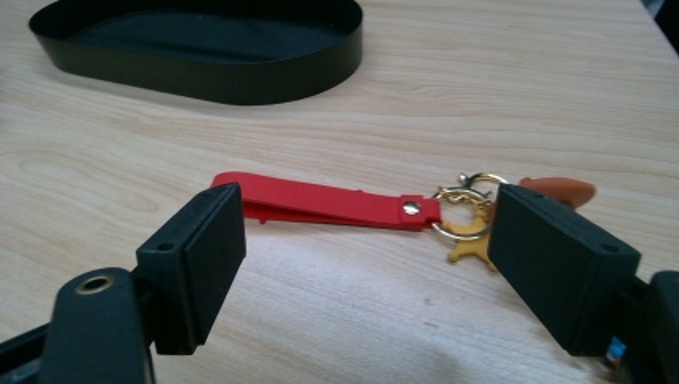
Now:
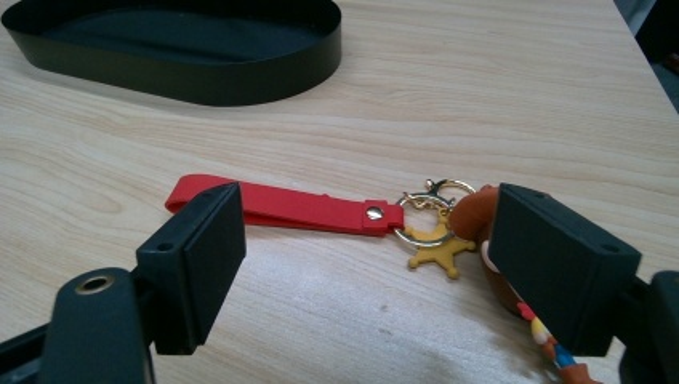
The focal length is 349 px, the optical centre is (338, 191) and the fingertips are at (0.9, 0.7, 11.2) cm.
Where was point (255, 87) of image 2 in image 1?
[280, 85]
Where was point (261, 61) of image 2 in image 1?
[284, 60]
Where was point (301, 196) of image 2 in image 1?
[335, 191]
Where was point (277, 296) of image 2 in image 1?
[320, 291]
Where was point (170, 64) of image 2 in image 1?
[196, 65]
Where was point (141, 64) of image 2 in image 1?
[167, 65]
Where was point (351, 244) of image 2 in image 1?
[389, 238]
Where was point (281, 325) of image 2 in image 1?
[326, 319]
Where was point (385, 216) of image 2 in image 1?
[421, 211]
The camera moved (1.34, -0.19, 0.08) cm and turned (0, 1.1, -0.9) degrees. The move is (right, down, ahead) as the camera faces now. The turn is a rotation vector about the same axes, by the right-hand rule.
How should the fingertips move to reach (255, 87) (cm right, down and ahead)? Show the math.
Same point in image 1: (280, 85)
Lens distortion: small
Without the rotation = (280, 85) rotated by (0, -1.1, 0.9) degrees = (275, 84)
Parallax in x = 275 - 255 = 20 px
Pixels from centre = 275 - 338 = -63 px
Depth = (focal length × move right - pixels from centre × move ahead) / parallax = (349 × 1.34 - (-63) × 0.08) / 20 = (467.66 - (-5.04)) / 20 = 472.7 / 20 = 23.6 cm
Right of the camera = (x - centre x) × depth / focal length = (255 - 338) × 23.6 / 349 = -5.6 cm
Down from the camera = (y - centre y) × depth / focal length = (87 - 191) × 23.6 / 349 = -7.0 cm
Offset = (right, down, depth) - fingertips = (-5.6, -7.0, 23.6) - (0.9, 0.7, 11.2) = (-6.5, -7.7, 12.4) cm
Between the fingers? no
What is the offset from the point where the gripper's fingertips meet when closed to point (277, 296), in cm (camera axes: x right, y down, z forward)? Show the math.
Same point in image 1: (320, 291)
Lens distortion: small
Without the rotation = (320, 291) rotated by (0, -1.1, 0.9) degrees = (312, 291)
Parallax in x = 312 - 277 = 35 px
Pixels from centre = 312 - 338 = -26 px
Depth = (focal length × move right - pixels from centre × move ahead) / parallax = (349 × 1.34 - (-26) × 0.08) / 35 = (467.66 - (-2.08)) / 35 = 469.74 / 35 = 13.4 cm
Right of the camera = (x - centre x) × depth / focal length = (277 - 338) × 13.4 / 349 = -2.3 cm
Down from the camera = (y - centre y) × depth / focal length = (296 - 191) × 13.4 / 349 = 4.0 cm
Offset = (right, down, depth) - fingertips = (-2.3, 4.0, 13.4) - (0.9, 0.7, 11.2) = (-3.2, 3.3, 2.2) cm
Between the fingers? no
